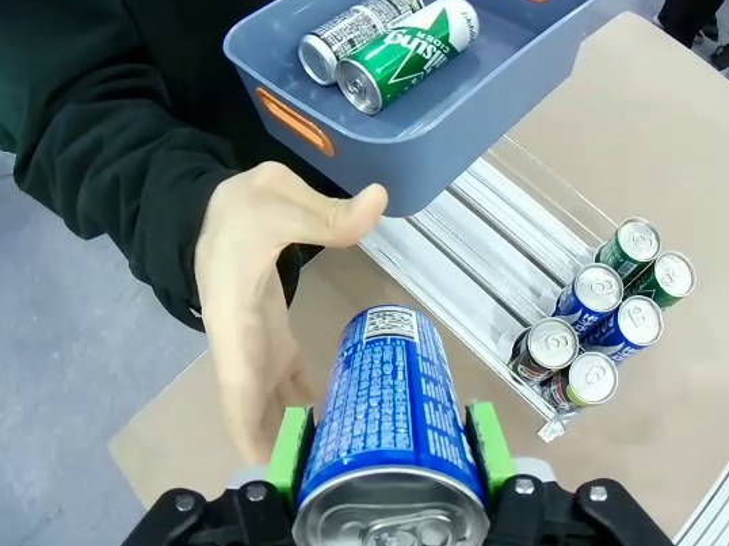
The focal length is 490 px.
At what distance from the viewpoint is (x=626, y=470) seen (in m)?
0.502

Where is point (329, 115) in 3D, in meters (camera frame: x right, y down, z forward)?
(-0.030, -0.132, 0.395)

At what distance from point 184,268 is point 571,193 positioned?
54.7 cm

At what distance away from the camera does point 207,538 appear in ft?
0.308

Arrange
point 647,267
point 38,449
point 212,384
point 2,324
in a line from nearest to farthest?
point 647,267, point 212,384, point 38,449, point 2,324

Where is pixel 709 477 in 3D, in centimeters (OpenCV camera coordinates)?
(44.2, 26.6, 47.8)

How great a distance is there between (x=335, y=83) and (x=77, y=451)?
1647mm

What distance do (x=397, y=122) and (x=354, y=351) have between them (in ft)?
0.894

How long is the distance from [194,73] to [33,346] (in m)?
1.696

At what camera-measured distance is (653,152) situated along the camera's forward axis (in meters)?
0.654

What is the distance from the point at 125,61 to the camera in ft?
1.269

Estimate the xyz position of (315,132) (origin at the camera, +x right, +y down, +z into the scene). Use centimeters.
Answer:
(-3.5, -9.7, 32.8)

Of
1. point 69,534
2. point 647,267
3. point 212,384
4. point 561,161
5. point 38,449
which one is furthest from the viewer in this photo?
point 38,449

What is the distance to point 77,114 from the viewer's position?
332 mm

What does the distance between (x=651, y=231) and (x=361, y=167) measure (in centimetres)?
34.0

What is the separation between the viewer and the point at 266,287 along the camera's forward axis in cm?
26.8

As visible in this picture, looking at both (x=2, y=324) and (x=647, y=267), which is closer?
(x=647, y=267)

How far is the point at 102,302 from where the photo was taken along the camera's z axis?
1.653 m

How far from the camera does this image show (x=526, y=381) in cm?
52.3

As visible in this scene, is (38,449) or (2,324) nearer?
(38,449)

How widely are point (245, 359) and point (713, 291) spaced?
2.095ft

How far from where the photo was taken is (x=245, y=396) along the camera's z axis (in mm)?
253

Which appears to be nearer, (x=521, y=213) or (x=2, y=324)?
(x=521, y=213)
